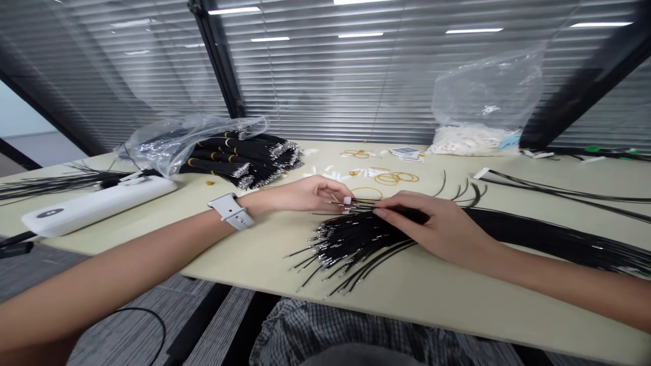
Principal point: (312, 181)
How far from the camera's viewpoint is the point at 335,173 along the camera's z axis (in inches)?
13.56

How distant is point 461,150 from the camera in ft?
1.438

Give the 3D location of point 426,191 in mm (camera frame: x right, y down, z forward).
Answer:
(206, 23, 290)

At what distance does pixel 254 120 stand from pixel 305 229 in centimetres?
39.5

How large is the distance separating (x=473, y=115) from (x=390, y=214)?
1.739ft

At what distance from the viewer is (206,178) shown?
340mm

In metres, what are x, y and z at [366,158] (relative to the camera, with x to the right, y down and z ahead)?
(0.145, -0.084, 0.436)

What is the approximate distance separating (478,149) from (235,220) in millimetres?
608

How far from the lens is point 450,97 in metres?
0.407

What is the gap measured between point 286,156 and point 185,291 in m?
1.006

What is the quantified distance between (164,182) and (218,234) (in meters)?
0.205

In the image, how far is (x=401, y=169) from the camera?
1.213 feet

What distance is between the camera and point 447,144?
45.1 cm

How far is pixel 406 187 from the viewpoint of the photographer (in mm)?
303

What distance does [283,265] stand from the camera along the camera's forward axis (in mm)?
163

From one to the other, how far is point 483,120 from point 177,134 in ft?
2.386

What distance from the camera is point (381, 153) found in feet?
1.532

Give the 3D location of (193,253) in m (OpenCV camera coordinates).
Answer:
(-0.123, 0.098, 0.164)
